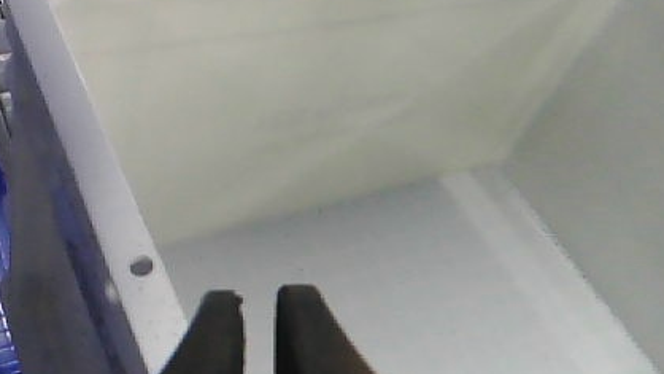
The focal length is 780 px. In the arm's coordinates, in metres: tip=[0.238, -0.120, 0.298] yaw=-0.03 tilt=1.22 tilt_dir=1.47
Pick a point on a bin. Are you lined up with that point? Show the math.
Bin: at (404, 69)
Going straight down, the gripper lands at: (260, 343)
Error right in the image: about 0.112 m
Error up in the image: about 0.276 m
Image right, in the arm's axes = (cos(yaw), sin(yaw)) = (cos(-0.03), sin(-0.03)) = (1.000, -0.030)
Image up, in the arm's axes = (-sin(yaw), cos(yaw)) = (0.030, 1.000)
Move = error right * image right + error up * image up = 0.112 * (1.000, -0.030) + 0.276 * (0.030, 1.000) = (0.120, 0.273) m
New position = tip + move = (0.238, -0.120) + (0.120, 0.273) = (0.358, 0.153) m
Distance to move = sqrt(0.120^2 + 0.273^2) = 0.298 m
Lined up (within 0.02 m)? 0.298 >= 0.02, so no
